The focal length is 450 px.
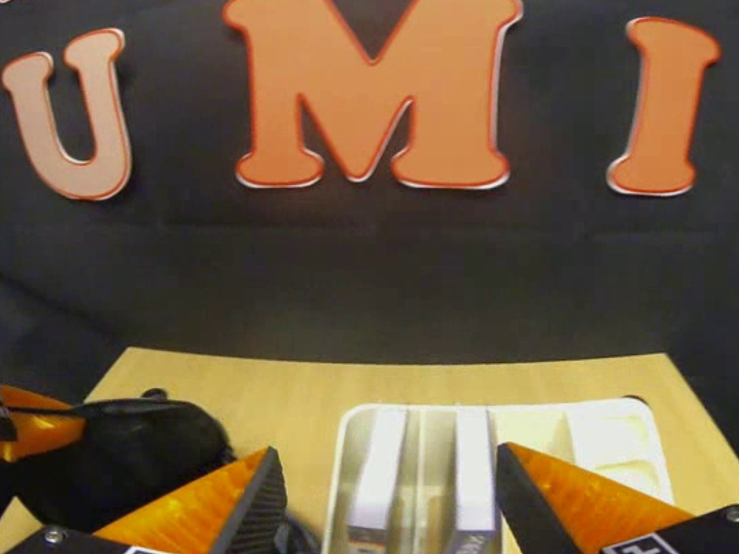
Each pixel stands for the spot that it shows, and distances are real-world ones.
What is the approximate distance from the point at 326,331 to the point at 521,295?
32.3 centimetres

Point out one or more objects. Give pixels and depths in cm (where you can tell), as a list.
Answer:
- schoolbag (136, 447)
- bookshelf (376, 427): 36.0 cm

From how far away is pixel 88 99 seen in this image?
472 mm

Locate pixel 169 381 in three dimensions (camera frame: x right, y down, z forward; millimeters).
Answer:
(-369, 221, 723)

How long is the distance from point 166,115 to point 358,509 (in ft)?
1.840

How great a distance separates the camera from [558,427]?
1.397 ft

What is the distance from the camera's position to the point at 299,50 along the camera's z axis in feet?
1.478

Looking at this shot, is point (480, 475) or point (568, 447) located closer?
point (480, 475)

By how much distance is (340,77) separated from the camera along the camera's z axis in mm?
470

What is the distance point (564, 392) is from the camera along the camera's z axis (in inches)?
26.42

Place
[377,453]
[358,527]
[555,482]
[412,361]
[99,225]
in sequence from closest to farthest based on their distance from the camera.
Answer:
[555,482], [358,527], [377,453], [99,225], [412,361]

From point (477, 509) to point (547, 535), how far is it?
0.224 metres

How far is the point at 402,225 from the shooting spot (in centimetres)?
58.8

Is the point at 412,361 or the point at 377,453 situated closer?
the point at 377,453

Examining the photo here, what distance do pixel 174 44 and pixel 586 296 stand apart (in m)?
0.737

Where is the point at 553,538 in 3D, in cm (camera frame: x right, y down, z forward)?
(4.6, 7.6, 8.5)

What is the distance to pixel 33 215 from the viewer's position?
21.06 inches

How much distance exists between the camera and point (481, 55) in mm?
440
